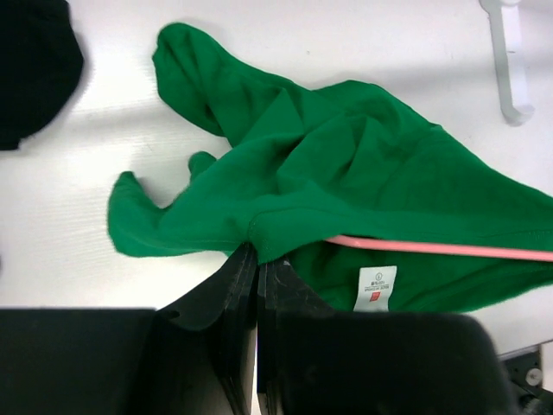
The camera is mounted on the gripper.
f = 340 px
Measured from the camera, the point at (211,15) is 15.7 inches away.
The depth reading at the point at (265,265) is 4.4 inches.
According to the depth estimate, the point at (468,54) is 18.8 inches from the camera.
